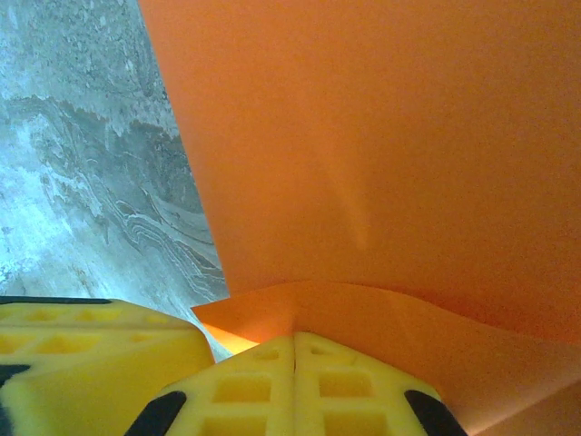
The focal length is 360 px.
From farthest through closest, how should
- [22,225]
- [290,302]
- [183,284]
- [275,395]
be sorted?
[22,225] > [183,284] > [290,302] > [275,395]

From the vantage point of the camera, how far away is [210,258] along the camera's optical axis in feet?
0.369

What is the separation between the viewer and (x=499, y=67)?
0.150ft

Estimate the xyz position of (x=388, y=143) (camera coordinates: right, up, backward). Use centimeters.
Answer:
(1.6, 1.3, -6.0)

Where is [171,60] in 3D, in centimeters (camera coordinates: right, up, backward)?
(-3.2, 4.2, -9.4)

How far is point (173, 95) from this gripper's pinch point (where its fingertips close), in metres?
0.077

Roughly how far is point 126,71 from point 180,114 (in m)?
0.031

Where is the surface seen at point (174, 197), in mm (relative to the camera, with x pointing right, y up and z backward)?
(-38, 7, -116)

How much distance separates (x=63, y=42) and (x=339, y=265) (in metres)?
0.142

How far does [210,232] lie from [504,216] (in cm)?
7.9

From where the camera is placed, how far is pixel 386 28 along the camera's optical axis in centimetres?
5.4

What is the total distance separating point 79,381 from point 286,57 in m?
0.072

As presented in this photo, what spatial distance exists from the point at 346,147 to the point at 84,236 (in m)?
0.191

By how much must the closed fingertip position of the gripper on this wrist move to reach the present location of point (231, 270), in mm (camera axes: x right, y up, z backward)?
(-19, 20, -12)

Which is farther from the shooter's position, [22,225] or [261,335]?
[22,225]

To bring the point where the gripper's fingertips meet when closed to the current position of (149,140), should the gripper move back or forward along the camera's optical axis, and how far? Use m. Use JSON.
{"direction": "forward", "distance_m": 0.022}

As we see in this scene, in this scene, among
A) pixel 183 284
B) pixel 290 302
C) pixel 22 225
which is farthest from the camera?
pixel 22 225

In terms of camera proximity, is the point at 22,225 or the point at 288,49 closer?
the point at 288,49

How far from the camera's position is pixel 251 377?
2.79 inches

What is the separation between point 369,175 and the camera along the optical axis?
0.064m

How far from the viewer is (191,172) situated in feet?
0.341

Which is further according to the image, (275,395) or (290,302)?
(290,302)

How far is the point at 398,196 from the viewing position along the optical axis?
6.1 centimetres

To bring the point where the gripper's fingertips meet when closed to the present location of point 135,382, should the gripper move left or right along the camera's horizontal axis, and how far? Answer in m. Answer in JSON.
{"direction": "left", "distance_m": 0.033}

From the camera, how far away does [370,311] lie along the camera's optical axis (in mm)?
72

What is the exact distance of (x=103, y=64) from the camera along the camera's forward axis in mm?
121
